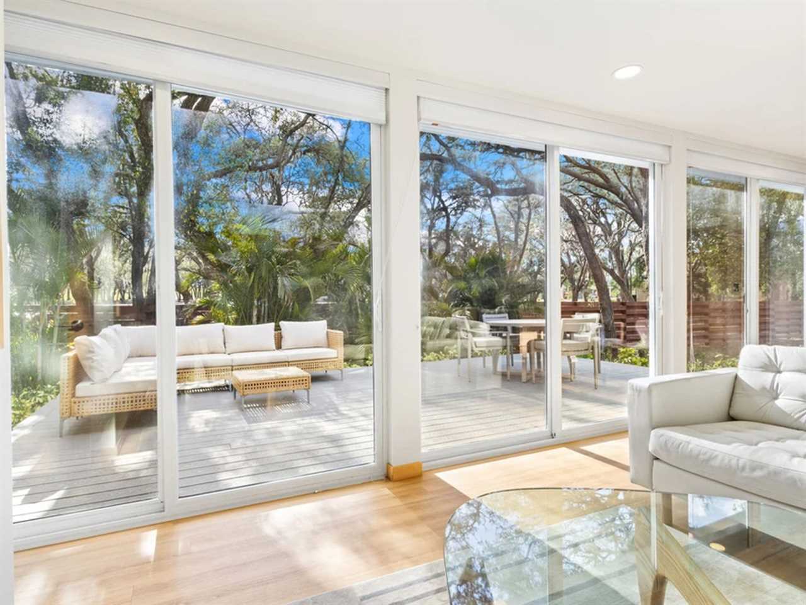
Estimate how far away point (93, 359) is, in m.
2.375
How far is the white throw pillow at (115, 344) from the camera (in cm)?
241.2
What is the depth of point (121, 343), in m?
2.422
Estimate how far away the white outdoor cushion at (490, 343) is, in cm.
341.8
